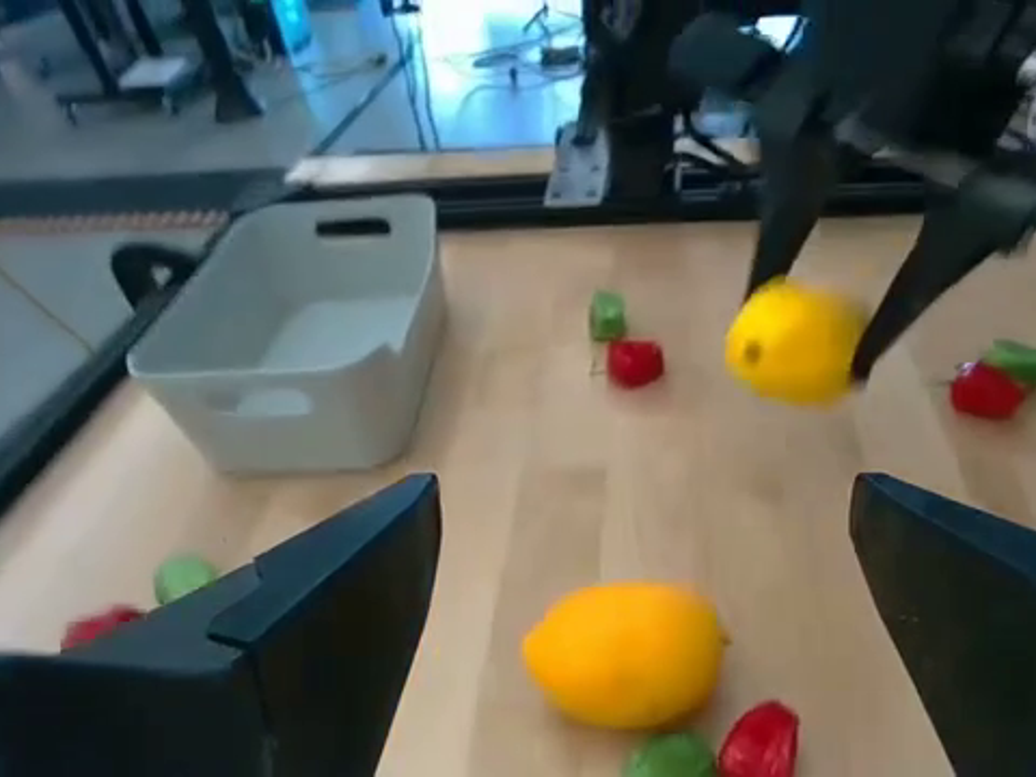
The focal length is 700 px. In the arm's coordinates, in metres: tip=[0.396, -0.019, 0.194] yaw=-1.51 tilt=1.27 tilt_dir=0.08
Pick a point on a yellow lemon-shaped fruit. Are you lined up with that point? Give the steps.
Yellow lemon-shaped fruit: at (624, 644)
Spot straight below the gripper: below the picture
Offset right in the picture ≈ -0.007 m
Offset up in the picture ≈ 0.072 m
Picture right, in the arm's axes = (cos(yaw), sin(yaw)) = (cos(-1.51), sin(-1.51)) = (0.061, -0.998)
Picture up, in the arm's axes = (-sin(yaw), cos(yaw)) = (0.998, 0.061)
Move = offset right * picture right + offset up * picture up = -0.007 * (0.061, -0.998) + 0.072 * (0.998, 0.061) = (0.071, 0.011) m
Goal = tip + move = (0.396, -0.019) + (0.071, 0.011) = (0.467, -0.008) m
Length of the move = sqrt(0.071^2 + 0.011^2) = 0.072 m
Lined up (within 0.02 m)? 0.072 >= 0.02, so no
